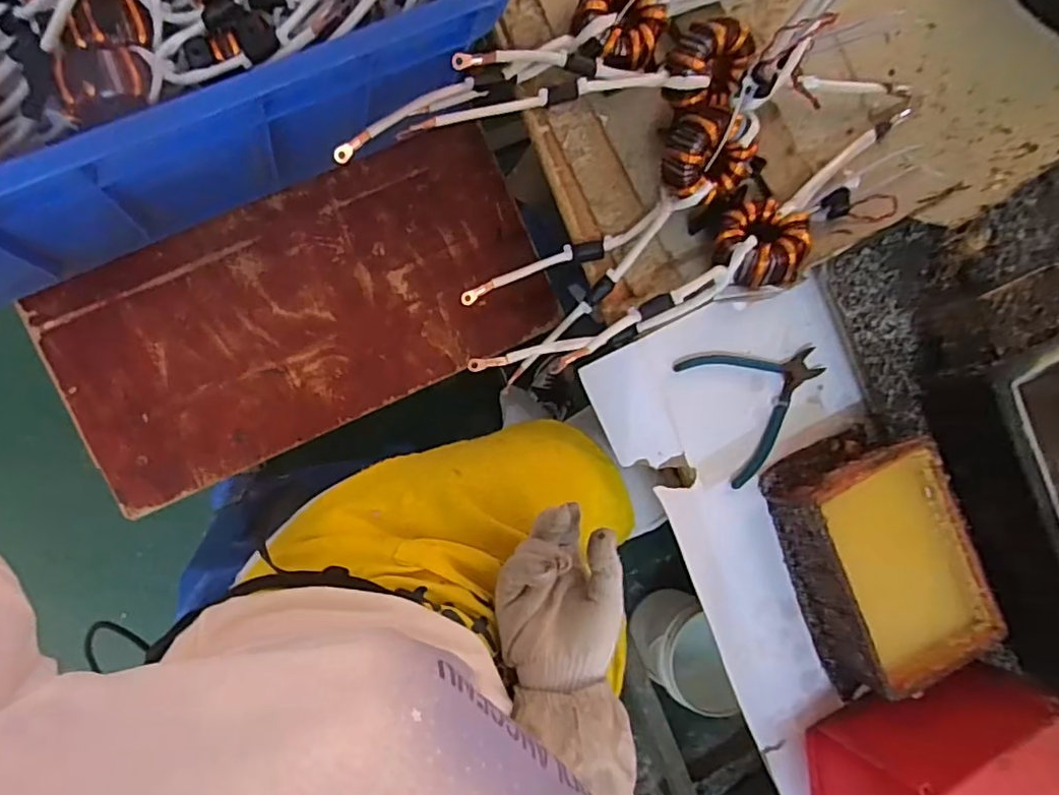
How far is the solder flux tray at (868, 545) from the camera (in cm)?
55.5
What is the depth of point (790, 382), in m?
0.564
